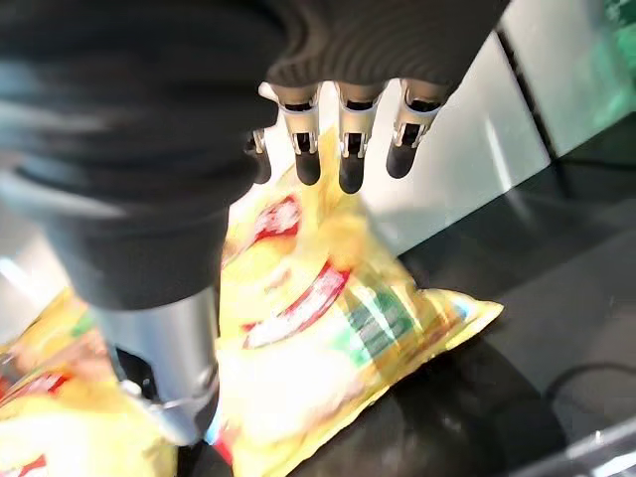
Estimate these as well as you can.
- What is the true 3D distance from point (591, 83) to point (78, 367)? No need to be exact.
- 610 mm
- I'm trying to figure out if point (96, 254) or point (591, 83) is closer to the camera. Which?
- point (96, 254)
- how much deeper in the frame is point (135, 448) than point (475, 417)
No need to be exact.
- 53 mm
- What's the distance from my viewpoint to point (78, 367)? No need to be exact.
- 266 mm
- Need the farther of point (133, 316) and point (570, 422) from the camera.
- point (570, 422)
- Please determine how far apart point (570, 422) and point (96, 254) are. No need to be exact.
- 218 mm
